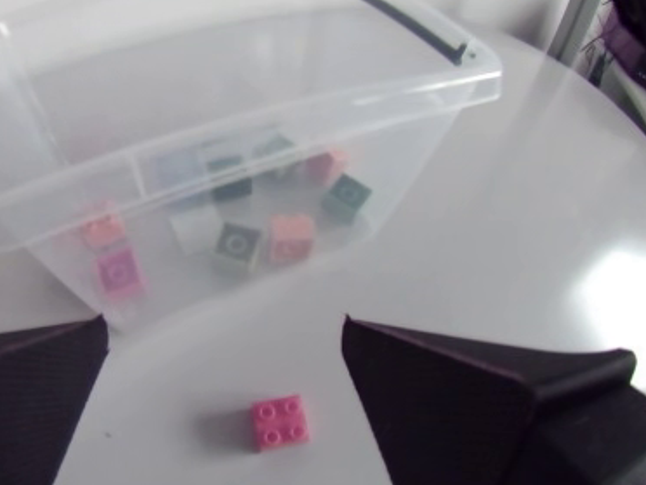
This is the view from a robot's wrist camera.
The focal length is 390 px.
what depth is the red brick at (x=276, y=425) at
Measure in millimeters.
221 millimeters

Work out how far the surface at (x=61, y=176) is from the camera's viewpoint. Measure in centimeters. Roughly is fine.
10 centimeters

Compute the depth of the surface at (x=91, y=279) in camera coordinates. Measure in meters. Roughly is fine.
0.17 meters

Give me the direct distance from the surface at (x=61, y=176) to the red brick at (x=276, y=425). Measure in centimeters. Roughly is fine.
19 centimeters

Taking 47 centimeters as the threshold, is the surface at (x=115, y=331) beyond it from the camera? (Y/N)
N

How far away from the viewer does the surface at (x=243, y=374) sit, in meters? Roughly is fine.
0.25 meters

